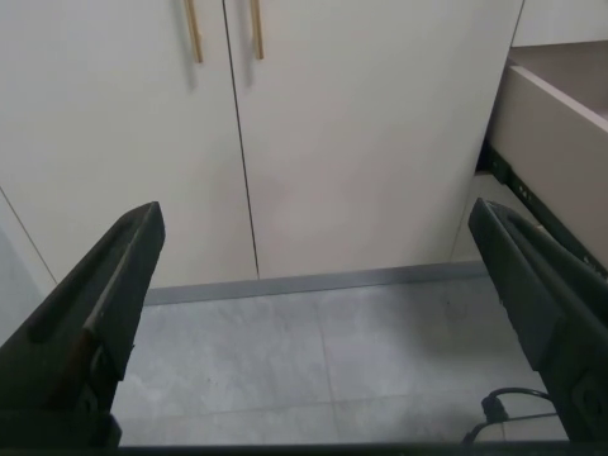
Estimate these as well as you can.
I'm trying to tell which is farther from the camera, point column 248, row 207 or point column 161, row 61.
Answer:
point column 248, row 207
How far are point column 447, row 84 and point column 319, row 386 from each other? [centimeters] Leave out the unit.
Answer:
58.4
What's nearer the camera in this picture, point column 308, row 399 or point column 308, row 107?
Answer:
point column 308, row 107
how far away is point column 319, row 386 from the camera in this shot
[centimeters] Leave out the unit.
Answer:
79.1
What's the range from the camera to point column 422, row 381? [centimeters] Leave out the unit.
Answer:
79.8
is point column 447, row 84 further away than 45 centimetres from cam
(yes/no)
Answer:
Yes.
